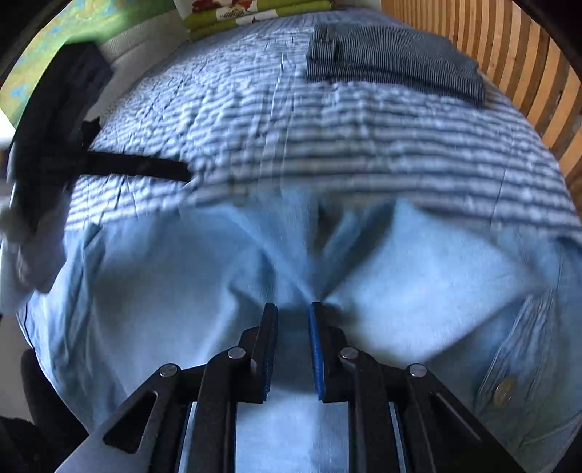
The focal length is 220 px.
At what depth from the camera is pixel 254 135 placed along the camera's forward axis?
0.643 ft

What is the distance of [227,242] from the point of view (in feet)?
0.530

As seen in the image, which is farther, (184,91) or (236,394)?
(184,91)

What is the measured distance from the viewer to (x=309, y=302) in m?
0.133

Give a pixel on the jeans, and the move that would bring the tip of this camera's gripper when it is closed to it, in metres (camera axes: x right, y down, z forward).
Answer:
(174, 290), offset (-0.091, -0.006, 0.026)

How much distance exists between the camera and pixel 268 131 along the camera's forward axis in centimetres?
19.4

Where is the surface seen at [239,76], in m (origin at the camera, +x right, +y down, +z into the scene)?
(-0.080, -0.274, 0.267)

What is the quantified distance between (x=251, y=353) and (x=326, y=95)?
0.821 feet

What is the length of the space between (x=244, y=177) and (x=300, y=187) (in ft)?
0.171

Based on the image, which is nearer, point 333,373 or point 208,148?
point 333,373

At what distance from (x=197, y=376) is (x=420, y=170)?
0.193 meters

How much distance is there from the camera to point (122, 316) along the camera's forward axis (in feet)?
0.513

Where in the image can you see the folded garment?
[396, 61]

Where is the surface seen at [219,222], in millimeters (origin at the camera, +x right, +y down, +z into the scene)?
(-56, -23, 168)

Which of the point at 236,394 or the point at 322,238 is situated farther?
the point at 322,238

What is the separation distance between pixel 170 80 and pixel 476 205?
67.9cm

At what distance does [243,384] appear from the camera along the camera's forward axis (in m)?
0.068

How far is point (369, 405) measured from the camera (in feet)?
0.170

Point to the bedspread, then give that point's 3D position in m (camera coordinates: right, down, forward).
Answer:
(363, 146), at (0.061, -0.088, 0.166)

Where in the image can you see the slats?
(509, 54)

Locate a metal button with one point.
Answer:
[504,392]

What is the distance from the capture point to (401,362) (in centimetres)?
9.8
